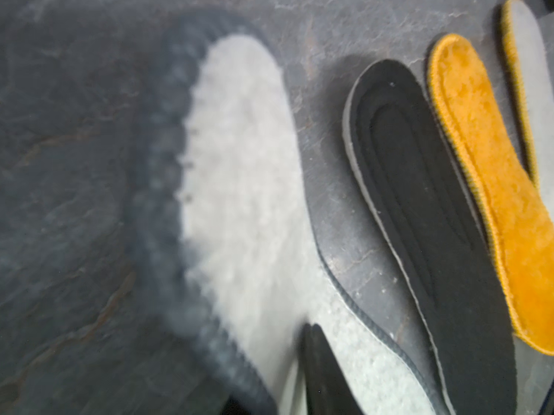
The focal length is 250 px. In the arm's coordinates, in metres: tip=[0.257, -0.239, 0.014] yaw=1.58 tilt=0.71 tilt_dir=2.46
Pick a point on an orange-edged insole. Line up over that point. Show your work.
Orange-edged insole: at (523, 242)
Spot straight below the gripper: (289, 335)
Gap right in the picture ≈ 0.191 m
Gap up in the picture ≈ 0.022 m
Picture right, in the arm's axes = (cos(yaw), sin(yaw)) = (cos(1.58), sin(1.58)) = (-0.009, 1.000)
Picture up, in the arm's axes = (-sin(yaw), cos(yaw)) = (-1.000, -0.009)
Move = gap right × picture right + gap up × picture up = 0.191 × (-0.009, 1.000) + 0.022 × (-1.000, -0.009) = (-0.024, 0.191) m
Target = tip + move = (0.257, -0.239) + (-0.024, 0.191) = (0.233, -0.048) m
Length of the move = √((-0.024)² + 0.191²) = 0.193 m
Lined up before moving (within 0.02 m)? 0.193 ≥ 0.02, so no
